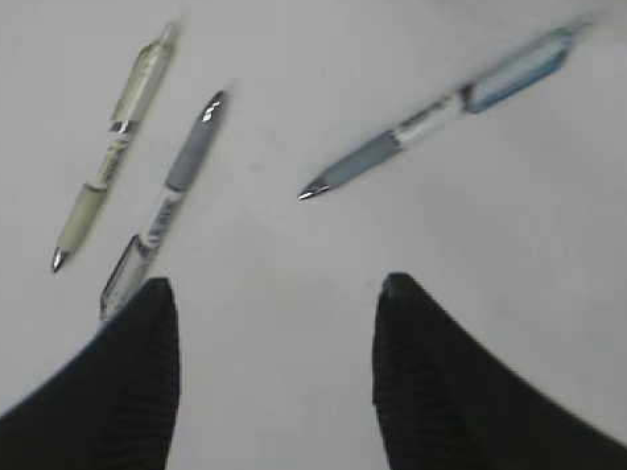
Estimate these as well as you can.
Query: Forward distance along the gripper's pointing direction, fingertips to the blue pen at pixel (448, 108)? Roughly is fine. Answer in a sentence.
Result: Ignoring sideways offset, the blue pen at pixel (448, 108) is ahead of the fingertips along the approach axis by 0.18 m.
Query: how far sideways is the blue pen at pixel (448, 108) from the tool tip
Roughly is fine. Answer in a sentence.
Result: Lining my fingers up with the blue pen at pixel (448, 108) takes a sideways move of 0.08 m right.
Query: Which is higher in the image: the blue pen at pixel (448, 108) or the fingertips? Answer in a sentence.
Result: In the image, the blue pen at pixel (448, 108) appears higher than the fingertips.
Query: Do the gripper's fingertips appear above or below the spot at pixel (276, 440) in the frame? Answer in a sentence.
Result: The gripper's fingertips appear above the spot at pixel (276, 440) in the frame.
